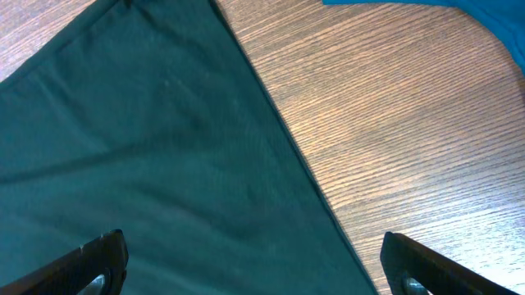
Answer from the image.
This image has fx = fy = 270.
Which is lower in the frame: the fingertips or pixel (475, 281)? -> pixel (475, 281)
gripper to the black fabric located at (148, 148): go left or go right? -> left
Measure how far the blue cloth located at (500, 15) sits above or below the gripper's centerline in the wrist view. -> up by 7.8 cm
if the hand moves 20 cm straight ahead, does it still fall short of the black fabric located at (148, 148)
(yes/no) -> no
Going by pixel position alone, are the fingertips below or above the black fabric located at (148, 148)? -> below
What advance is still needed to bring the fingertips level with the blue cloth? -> 13.2 cm
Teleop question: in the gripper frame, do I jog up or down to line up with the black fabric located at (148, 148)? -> down
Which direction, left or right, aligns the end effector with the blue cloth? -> right
